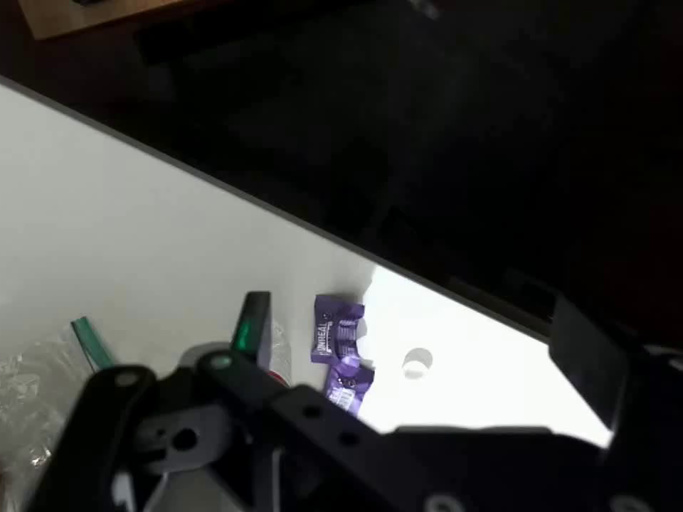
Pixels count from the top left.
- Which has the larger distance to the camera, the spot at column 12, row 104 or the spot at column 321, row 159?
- The spot at column 321, row 159
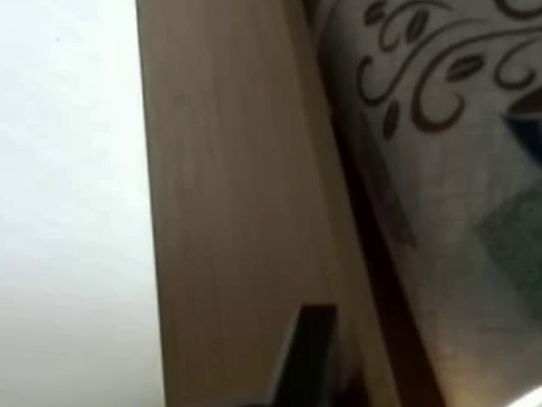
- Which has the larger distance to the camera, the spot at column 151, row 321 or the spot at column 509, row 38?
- The spot at column 151, row 321
